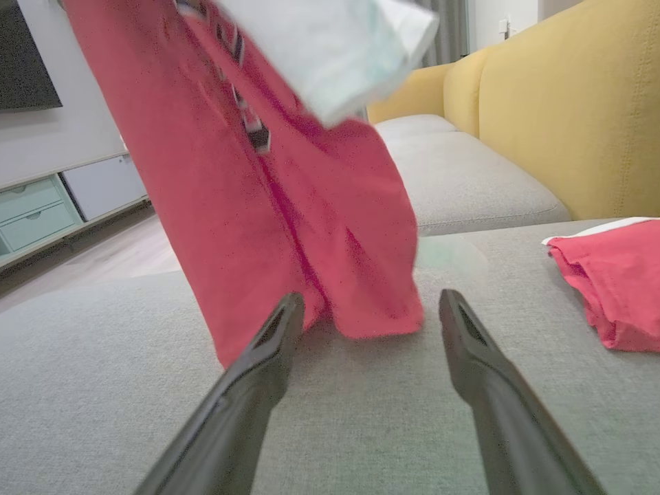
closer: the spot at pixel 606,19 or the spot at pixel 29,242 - the spot at pixel 606,19
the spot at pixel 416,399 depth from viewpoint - 20.7 cm
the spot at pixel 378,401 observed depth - 21.3 cm
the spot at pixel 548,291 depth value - 27.6 cm
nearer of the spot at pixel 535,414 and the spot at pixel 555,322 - the spot at pixel 535,414
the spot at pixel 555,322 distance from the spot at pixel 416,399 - 12.9 cm
